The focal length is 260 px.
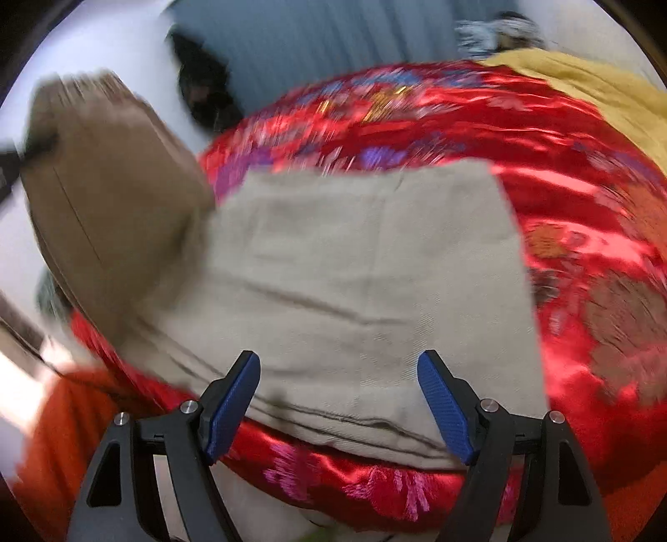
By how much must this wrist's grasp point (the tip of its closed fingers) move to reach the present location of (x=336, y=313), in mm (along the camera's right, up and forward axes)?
(-1, 22, 13)

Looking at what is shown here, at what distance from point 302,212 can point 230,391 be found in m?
0.157

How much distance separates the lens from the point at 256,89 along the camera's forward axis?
195.2 cm

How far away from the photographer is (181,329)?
0.173 meters

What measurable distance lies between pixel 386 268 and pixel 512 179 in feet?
0.494

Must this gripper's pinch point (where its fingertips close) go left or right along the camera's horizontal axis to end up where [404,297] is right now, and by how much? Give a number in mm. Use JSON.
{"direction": "right", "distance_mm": 35}

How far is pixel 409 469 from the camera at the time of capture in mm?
85

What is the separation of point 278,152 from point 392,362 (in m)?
0.390

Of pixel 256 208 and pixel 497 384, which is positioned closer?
pixel 497 384

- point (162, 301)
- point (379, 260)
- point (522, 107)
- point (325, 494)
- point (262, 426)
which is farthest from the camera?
point (522, 107)

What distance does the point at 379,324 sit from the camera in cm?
13.0

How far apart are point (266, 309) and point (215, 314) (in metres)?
0.046

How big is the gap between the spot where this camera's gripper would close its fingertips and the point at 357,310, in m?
0.027

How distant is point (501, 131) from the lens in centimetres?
23.2

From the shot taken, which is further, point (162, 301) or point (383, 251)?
point (162, 301)

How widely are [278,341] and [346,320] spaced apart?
0.041m

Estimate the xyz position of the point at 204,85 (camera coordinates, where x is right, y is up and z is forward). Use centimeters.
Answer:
(-118.3, 179.7, 152.9)

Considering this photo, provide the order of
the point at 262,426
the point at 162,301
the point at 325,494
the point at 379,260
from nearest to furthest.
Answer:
1. the point at 325,494
2. the point at 262,426
3. the point at 379,260
4. the point at 162,301

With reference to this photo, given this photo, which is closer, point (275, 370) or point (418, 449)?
point (418, 449)

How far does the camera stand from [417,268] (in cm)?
13.9

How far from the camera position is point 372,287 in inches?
5.61

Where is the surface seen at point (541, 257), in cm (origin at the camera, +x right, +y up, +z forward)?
(12.2, 1.7, 11.7)

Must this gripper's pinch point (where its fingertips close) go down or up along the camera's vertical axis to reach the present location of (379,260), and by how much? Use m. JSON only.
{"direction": "up", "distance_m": 0.052}

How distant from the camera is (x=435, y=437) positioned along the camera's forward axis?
0.087m

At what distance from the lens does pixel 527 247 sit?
0.407 feet

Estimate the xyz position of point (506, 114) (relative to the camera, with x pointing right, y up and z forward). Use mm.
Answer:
(264, 268, 265)
